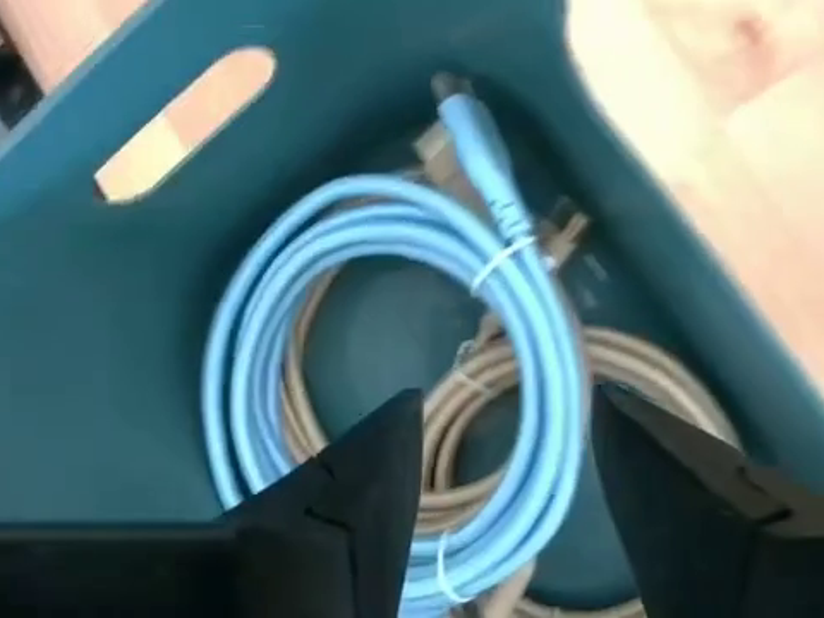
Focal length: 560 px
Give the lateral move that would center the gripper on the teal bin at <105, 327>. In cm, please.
Left by 12.2 centimetres.
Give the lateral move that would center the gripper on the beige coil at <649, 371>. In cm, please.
Right by 5.7 centimetres.
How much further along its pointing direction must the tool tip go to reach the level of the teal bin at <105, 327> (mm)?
About 68 millimetres.
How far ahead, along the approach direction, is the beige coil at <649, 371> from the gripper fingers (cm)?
About 7.4 centimetres.
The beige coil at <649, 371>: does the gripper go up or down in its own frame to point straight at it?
Down.
